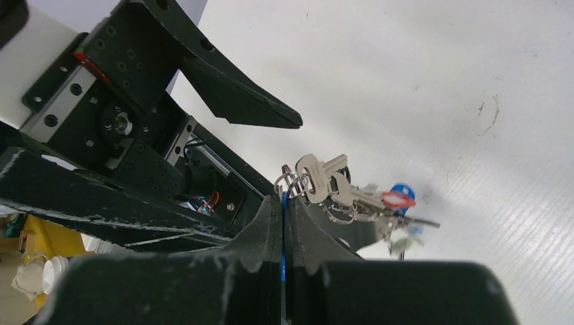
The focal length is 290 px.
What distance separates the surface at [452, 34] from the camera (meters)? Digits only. 0.351
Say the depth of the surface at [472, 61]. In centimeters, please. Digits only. 33.6
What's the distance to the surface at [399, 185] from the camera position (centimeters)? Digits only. 36.5
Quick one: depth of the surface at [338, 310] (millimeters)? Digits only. 29
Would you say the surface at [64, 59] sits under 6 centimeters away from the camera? No.
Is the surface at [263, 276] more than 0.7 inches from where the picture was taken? Yes.
